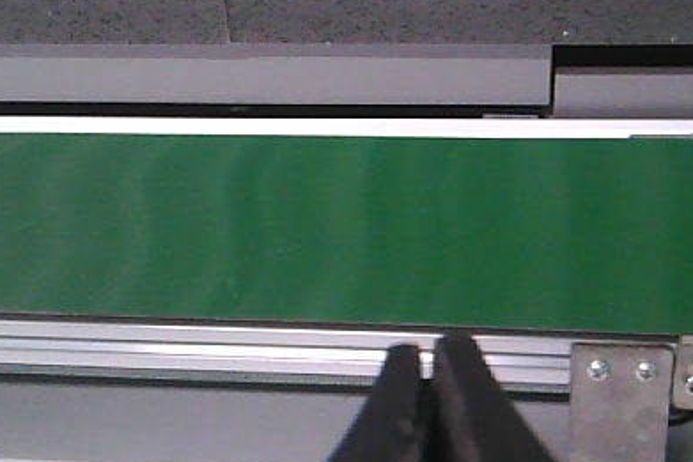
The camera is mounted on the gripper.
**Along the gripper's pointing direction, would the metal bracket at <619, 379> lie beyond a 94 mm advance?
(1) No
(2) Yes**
2

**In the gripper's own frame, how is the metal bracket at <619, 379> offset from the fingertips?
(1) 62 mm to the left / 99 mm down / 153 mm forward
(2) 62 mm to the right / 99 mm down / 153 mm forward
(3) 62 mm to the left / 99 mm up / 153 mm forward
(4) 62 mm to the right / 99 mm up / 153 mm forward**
2

